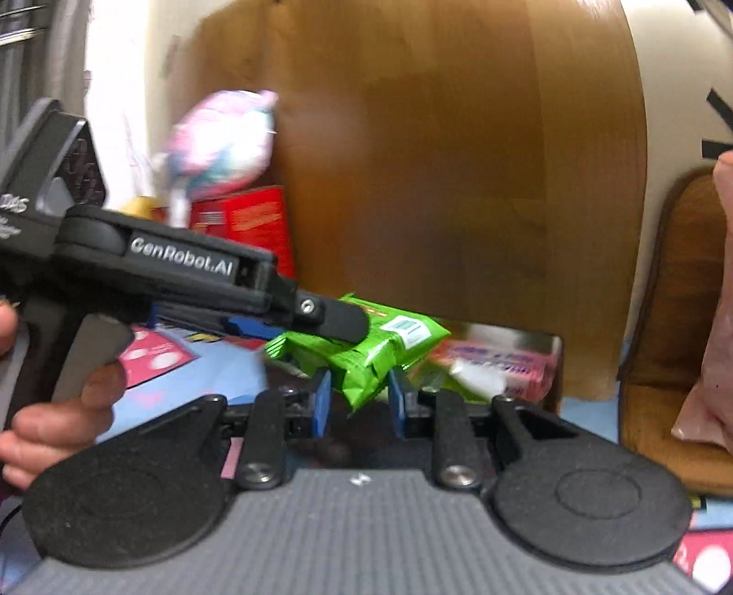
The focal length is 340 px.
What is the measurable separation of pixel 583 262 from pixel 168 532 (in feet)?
1.047

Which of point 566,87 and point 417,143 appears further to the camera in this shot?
point 417,143

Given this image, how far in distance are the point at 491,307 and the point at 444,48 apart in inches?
9.92

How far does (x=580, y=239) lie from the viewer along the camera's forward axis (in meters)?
0.243

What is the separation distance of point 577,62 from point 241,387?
1.381 ft

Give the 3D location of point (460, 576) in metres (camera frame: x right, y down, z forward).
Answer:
(0.014, 0.039, 0.033)

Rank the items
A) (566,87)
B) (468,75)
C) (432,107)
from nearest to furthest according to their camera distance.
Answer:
(566,87)
(468,75)
(432,107)

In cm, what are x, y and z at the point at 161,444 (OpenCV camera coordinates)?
(-4.2, 3.2, 5.8)

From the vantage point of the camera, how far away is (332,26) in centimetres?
28.7

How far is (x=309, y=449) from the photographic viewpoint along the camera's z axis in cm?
22.6

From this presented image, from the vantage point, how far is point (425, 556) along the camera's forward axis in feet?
0.123

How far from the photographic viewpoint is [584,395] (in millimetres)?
263

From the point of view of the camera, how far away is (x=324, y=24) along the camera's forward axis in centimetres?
29.1

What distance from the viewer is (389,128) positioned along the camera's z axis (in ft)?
1.005

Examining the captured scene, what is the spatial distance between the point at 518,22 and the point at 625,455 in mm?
292

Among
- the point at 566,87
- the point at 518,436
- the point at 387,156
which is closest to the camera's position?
the point at 518,436

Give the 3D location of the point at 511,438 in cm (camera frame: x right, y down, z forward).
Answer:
(3.4, 3.3, 6.5)

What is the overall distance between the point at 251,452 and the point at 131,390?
1.182 feet

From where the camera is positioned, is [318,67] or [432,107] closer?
[432,107]

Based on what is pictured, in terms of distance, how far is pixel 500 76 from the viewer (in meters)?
0.216

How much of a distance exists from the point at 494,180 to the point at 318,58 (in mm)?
239

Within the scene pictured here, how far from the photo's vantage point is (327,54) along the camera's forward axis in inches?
12.13

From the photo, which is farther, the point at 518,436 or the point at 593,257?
the point at 593,257
